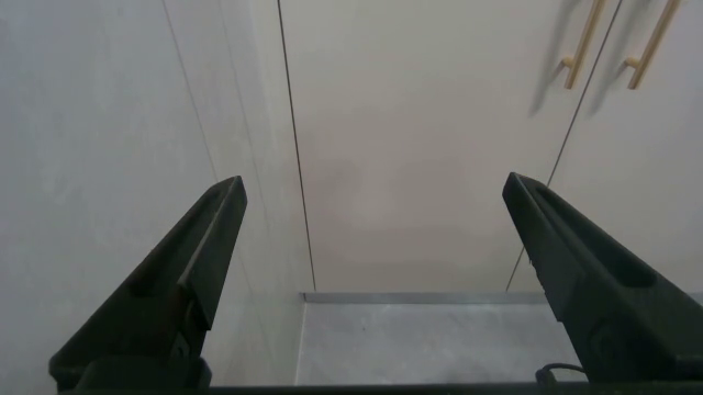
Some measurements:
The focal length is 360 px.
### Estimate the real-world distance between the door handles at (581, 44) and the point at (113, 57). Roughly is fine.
47 cm

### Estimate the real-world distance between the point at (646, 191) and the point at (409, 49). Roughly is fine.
46 cm

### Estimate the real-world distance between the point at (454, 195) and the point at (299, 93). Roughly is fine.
29 cm

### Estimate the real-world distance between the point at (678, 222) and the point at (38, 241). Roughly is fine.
83 cm

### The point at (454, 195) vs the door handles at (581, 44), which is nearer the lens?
the door handles at (581, 44)

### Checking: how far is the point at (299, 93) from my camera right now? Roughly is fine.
46 cm

